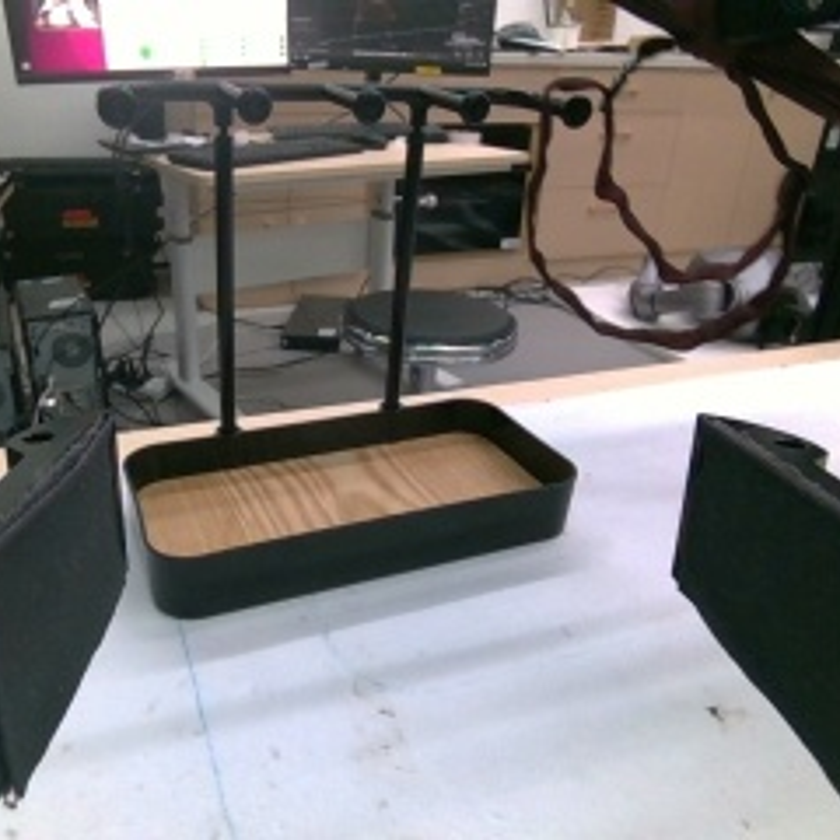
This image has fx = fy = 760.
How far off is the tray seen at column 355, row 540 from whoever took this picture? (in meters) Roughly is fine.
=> 0.32 meters or so.
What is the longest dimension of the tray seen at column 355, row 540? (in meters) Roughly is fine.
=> Somewhere around 0.20 meters.
